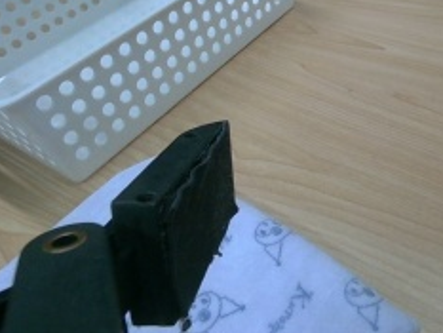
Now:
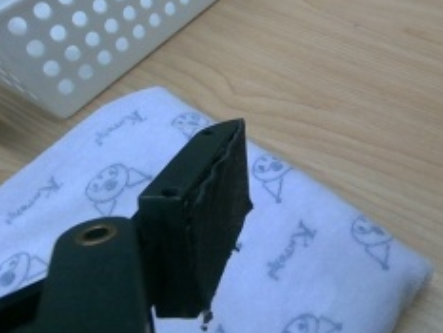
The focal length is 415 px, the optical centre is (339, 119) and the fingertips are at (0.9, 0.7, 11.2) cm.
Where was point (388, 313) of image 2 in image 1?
out of view
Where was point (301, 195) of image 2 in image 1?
[299, 257]
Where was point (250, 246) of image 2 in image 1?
[252, 308]
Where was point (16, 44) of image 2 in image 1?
[41, 118]
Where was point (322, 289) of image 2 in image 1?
out of view
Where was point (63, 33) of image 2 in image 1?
[83, 106]
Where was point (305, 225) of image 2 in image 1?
[302, 287]
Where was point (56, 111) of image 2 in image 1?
[71, 175]
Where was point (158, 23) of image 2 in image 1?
[168, 91]
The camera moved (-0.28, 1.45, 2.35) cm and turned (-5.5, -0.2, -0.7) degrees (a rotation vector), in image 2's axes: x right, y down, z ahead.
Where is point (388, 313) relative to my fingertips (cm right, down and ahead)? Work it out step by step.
Same point in image 1: out of view, so can't triangulate
Depth ≈ 14.7 cm
Right of the camera = (x - centre x) · depth / focal length = (388 - 339) · 14.7 / 415 = 1.7 cm
Down from the camera = (y - centre y) · depth / focal length = (313 - 119) · 14.7 / 415 = 6.9 cm
From the fingertips = (right, down, depth) - fingertips = (1.7, 6.9, 14.7) - (0.9, 0.7, 11.2) = (0.8, 6.2, 3.5) cm
Between the fingers? no
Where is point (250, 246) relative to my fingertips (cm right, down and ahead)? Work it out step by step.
Same point in image 1: (252, 308)
Lens distortion: small
With the camera's turn undone = (252, 308) rotated by (5.5, 0.2, 0.7) degrees = (255, 261)
Parallax in y = 261 - 246 = 15 px
Pixels from centre = 261 - 119 = 142 px
Depth = (focal length · move down - pixels from centre · move ahead) / parallax = (415 · 1.45 - 142 · 2.35) / 15 = (601.75 - 333.7) / 15 = 268.05 / 15 = 17.9 cm
Right of the camera = (x - centre x) · depth / focal length = (250 - 339) · 17.9 / 415 = -3.8 cm
Down from the camera = (y - centre y) · depth / focal length = (246 - 119) · 17.9 / 415 = 5.5 cm
From the fingertips = (right, down, depth) - fingertips = (-3.8, 5.5, 17.9) - (0.9, 0.7, 11.2) = (-4.7, 4.8, 6.7) cm
Between the fingers? no
